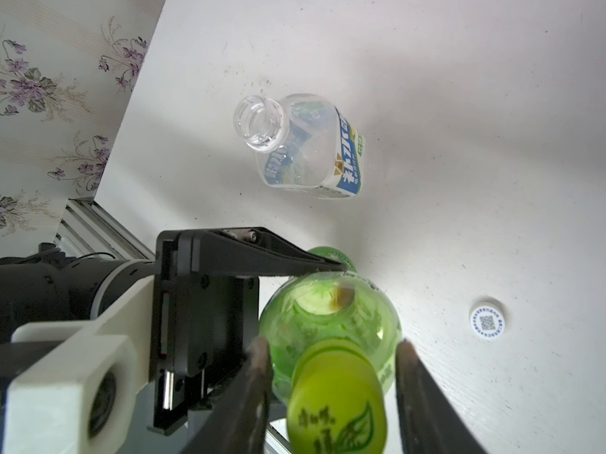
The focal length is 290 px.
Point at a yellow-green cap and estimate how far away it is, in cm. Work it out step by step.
Location: (337, 402)
Edge pixels: (290, 398), (383, 398)
Size in the image = 383 - 290 = 93 px
Actual size ≈ 2.4 cm
Distance = focal length × actual size / size in the image = 290 × 2.4 / 93 = 7.5 cm
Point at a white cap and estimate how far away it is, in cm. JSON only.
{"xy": [488, 322], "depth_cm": 27.8}
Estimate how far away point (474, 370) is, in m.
0.279
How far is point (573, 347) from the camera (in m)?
0.251
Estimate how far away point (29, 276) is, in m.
0.160
